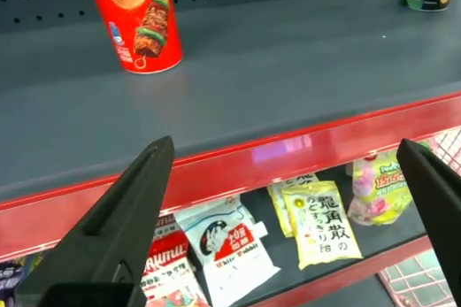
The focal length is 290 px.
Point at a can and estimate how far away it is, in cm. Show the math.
Location: (139, 19)
Edge pixels: (112, 37), (176, 24)
Size in the image = sqrt((176 - 112)^2 + (37 - 24)^2) = 65 px
Physical size ≈ 6.1 cm
Depth = focal length * physical size / size in the image = 290 * 6.1 / 65 = 27.2 cm
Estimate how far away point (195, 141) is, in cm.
22.2
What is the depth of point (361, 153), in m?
0.259
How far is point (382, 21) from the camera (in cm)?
39.1
